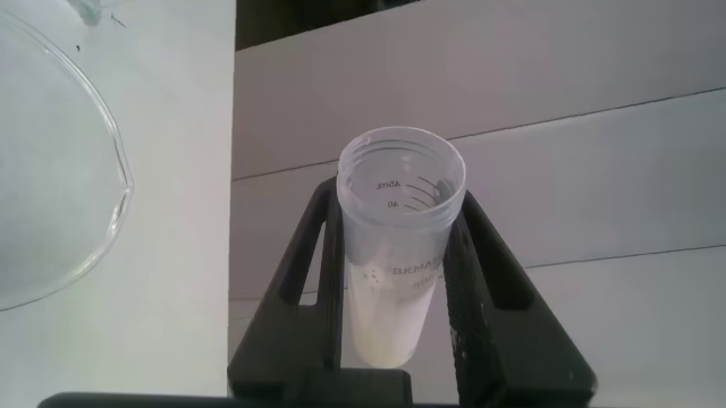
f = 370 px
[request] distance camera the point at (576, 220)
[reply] 983 mm.
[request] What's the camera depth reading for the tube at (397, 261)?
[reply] 106 mm.
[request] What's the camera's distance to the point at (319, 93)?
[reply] 1123 mm.
